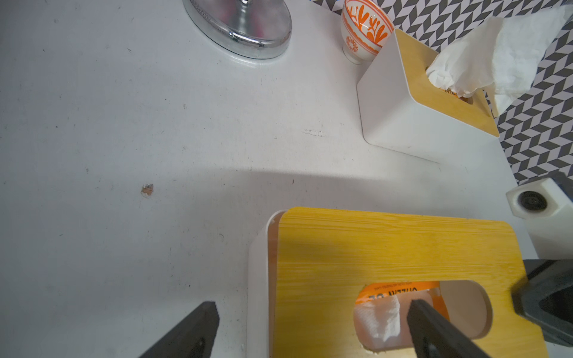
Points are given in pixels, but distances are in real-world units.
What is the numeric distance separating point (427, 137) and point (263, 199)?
26.8 centimetres

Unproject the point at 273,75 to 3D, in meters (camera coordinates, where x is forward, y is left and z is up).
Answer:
(0.299, 0.045, 0.164)

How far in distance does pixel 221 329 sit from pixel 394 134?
1.050 feet

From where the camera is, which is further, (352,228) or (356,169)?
(356,169)

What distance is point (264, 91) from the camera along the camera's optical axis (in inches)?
11.12

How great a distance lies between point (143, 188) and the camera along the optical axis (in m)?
0.19

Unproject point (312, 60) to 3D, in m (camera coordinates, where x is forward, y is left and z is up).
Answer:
(0.349, -0.015, 0.217)

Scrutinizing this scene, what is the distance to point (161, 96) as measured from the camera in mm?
220

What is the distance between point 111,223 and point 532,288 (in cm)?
34.9

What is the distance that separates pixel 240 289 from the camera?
7.62 inches

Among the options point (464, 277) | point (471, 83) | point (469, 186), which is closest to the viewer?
point (464, 277)

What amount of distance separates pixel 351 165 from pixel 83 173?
0.973 feet

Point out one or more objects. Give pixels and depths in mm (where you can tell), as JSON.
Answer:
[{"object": "wood-grain lid", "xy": [387, 245], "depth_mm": 143}, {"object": "rounded white tissue box", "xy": [257, 279]}]

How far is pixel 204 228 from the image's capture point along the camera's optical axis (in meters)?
0.20

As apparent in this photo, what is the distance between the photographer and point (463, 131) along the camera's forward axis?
0.981 feet

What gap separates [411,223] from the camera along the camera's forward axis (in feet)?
0.51

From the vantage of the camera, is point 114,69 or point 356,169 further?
point 356,169

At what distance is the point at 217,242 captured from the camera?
0.650 ft
